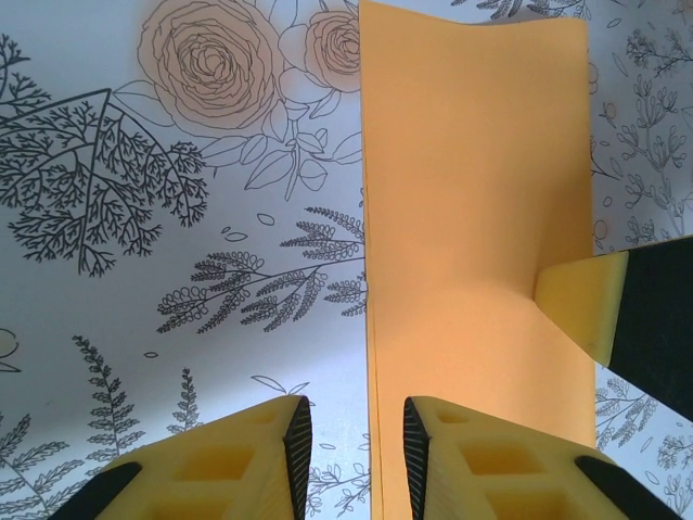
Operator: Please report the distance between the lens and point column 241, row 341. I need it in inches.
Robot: 4.9 inches.
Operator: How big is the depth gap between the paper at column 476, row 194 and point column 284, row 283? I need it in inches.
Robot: That's about 1.2 inches.
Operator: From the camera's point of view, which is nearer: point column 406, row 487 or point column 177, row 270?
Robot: Point column 177, row 270, it seems.
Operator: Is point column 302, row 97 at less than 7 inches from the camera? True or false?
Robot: True.
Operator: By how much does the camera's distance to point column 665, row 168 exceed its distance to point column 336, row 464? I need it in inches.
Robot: About 2.8 inches.
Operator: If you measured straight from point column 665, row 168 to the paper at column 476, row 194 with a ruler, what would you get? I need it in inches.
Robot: Estimated: 4.9 inches.
